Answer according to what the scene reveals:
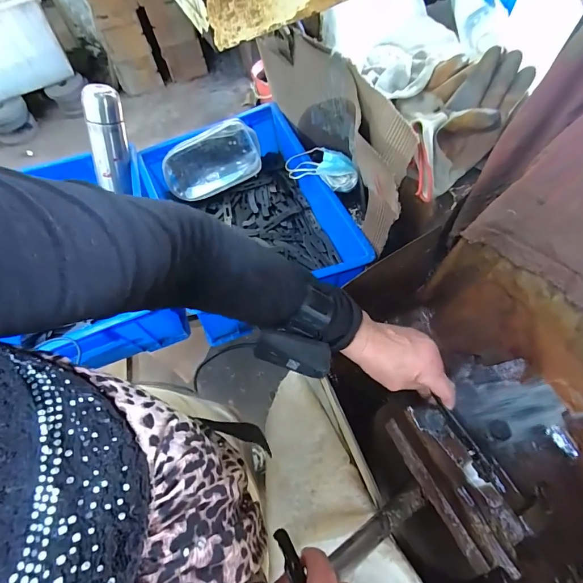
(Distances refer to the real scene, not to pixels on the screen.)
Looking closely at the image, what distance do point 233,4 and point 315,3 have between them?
9.9 centimetres

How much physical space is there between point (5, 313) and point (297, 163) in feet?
1.85

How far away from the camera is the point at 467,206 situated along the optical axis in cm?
46.1

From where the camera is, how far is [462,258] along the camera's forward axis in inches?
17.77

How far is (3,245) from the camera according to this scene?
162 millimetres

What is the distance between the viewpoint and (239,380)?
50.10 inches

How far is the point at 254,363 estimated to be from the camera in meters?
1.26

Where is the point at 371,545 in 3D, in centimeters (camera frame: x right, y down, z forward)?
(7.1, 22.4, 31.6)

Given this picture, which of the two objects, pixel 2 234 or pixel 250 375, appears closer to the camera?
pixel 2 234

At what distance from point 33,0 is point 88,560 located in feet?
6.80

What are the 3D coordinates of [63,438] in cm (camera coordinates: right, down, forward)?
(-10.0, 6.5, 15.7)

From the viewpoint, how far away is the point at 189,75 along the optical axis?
1968mm

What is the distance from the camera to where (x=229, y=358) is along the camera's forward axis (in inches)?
49.53

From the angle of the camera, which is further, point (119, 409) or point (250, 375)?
point (250, 375)

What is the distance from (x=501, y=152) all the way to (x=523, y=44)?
0.27 meters

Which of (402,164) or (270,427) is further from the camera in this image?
(270,427)

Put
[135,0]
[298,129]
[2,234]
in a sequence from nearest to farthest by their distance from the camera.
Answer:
1. [2,234]
2. [298,129]
3. [135,0]

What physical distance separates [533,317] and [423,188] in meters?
0.19

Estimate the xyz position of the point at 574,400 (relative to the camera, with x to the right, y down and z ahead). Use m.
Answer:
(0.293, 0.112, 0.371)

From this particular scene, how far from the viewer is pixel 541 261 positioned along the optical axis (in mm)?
346

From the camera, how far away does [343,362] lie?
57.5cm

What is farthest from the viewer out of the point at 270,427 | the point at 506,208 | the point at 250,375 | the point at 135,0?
the point at 135,0

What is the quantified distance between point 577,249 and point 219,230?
31.4cm
